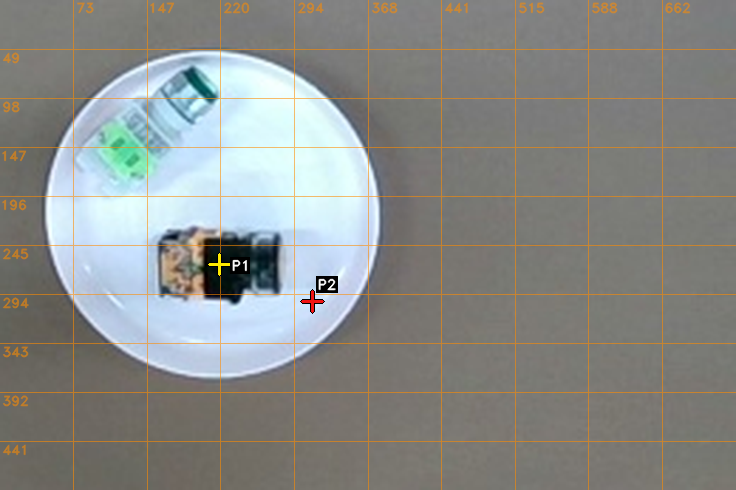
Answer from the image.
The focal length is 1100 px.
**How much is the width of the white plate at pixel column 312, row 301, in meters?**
~0.187m.

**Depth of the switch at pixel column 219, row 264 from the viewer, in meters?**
~0.597m.

